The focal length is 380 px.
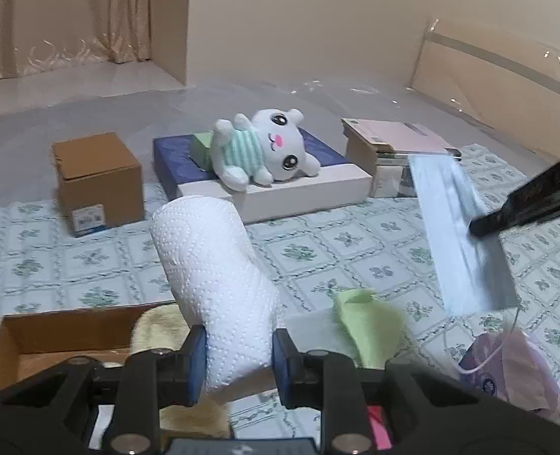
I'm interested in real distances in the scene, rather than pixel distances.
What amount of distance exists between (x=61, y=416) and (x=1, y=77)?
2151 mm

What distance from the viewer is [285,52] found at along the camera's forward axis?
145.7 cm

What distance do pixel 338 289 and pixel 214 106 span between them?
0.80m

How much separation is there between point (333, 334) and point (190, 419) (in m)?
0.24

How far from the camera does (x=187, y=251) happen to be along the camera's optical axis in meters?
0.17

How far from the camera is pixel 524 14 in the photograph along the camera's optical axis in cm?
124.4

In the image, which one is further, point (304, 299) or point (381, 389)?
point (304, 299)

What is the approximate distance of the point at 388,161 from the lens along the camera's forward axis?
28.99 inches

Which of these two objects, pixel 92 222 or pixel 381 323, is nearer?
pixel 381 323

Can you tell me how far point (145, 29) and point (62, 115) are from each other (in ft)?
3.32

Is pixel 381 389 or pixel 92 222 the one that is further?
pixel 92 222

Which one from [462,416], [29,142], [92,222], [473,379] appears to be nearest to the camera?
[462,416]

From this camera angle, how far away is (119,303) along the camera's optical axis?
0.44 m

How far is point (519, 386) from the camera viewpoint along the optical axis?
32.3cm

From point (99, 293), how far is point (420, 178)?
16.15 inches

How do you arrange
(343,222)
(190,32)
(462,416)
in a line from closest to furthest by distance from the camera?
1. (462,416)
2. (343,222)
3. (190,32)

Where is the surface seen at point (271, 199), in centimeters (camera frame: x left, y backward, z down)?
(1.4, -62.2, -4.6)

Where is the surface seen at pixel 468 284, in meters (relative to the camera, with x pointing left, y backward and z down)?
(-0.173, -0.313, 0.050)

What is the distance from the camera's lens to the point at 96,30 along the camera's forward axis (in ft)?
5.36

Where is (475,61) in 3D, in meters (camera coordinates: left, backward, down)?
(-0.966, -1.531, -0.802)

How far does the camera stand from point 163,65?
63.00 inches

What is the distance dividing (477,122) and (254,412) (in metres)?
1.65

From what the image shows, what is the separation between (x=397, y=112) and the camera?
138.6 centimetres
